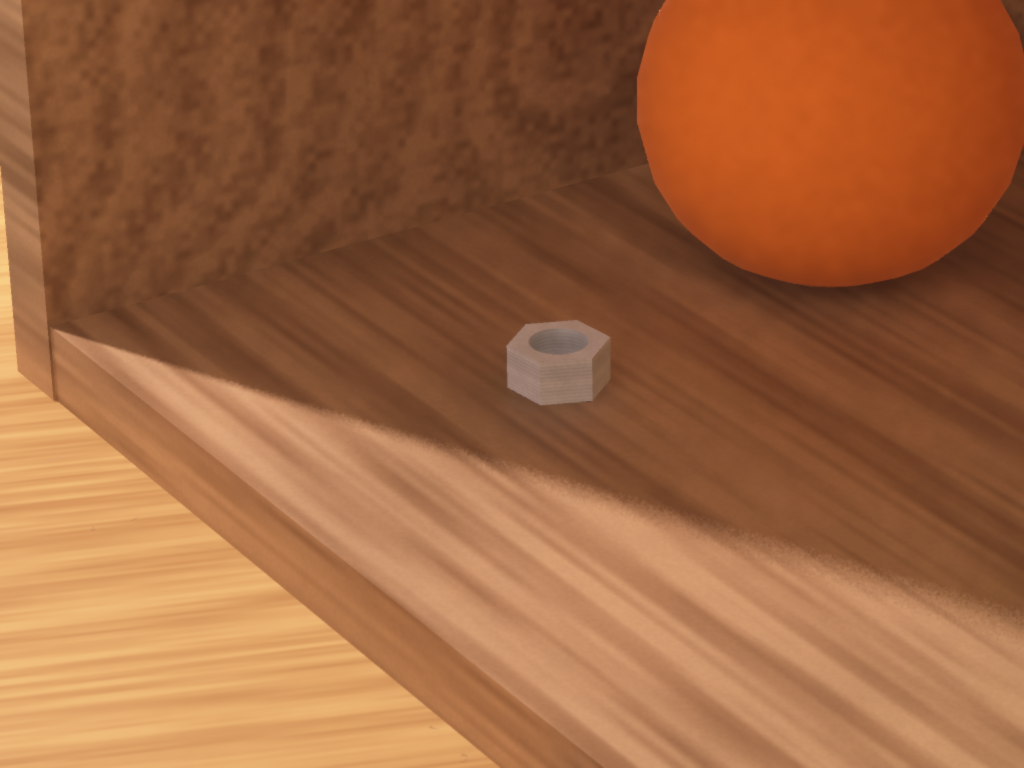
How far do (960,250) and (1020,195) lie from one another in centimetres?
2.9

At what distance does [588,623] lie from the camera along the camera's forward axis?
58.6 cm

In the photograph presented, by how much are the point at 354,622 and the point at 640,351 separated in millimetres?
93

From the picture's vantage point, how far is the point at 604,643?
58.0 centimetres

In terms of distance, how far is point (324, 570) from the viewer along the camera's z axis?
0.612 meters

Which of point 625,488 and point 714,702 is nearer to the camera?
point 714,702

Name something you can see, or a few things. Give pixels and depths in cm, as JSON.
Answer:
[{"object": "nut", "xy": [558, 362], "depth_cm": 65.0}]

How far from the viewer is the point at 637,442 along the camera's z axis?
64.1 centimetres

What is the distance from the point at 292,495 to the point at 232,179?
0.092m

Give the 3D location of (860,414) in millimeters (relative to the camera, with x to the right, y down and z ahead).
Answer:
(61, 5, 649)

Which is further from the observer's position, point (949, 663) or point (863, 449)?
point (863, 449)

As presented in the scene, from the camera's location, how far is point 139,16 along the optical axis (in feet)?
2.206

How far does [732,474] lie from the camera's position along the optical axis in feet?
2.065

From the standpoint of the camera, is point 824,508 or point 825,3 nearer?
point 824,508

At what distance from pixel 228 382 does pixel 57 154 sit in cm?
5.3

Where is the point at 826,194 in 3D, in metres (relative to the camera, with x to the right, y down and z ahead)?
(0.056, -0.034, 0.660)

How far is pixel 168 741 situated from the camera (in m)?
0.585

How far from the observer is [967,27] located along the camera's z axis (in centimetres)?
66.4
